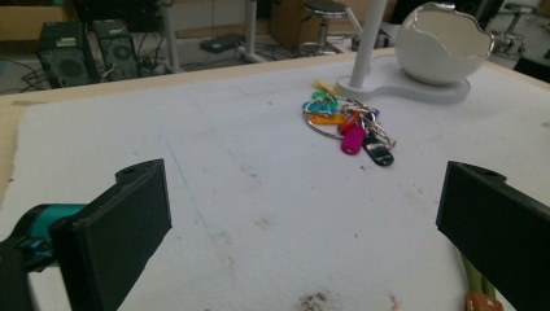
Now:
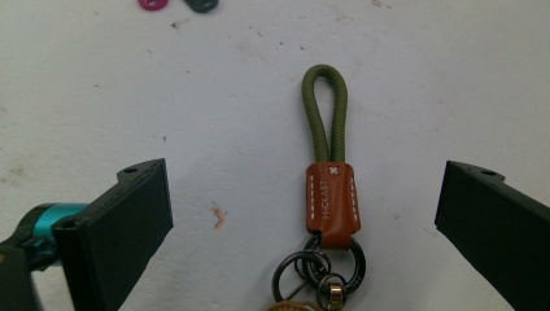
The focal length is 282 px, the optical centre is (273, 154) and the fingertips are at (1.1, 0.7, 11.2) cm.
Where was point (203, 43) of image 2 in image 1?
[381, 184]
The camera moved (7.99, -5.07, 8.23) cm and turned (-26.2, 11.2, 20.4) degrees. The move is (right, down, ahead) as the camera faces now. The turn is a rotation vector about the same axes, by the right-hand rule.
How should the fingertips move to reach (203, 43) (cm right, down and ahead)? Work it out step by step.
In image 1: (381, 184)
Lens distortion: small
Without the rotation = (381, 184) rotated by (26.2, -11.2, -20.4) degrees = (308, 23)
Disparity in x = 308 - 203 = 105 px
Pixels from centre = 308 - 273 = 35 px
Depth = (focal length × move right - pixels from centre × move ahead) / disparity = (282 × 7.99 - 35 × 8.23) / 105 = (2253.18 - 288.05) / 105 = 1965.13 / 105 = 18.7 cm
Right of the camera = (x - centre x) × depth / focal length = (203 - 273) × 18.7 / 282 = -4.6 cm
Down from the camera = (y - centre y) × depth / focal length = (43 - 154) × 18.7 / 282 = -7.4 cm
Offset = (right, down, depth) - fingertips = (-4.6, -7.4, 18.7) - (1.1, 0.7, 11.2) = (-5.7, -8.1, 7.5) cm
Between the fingers? no
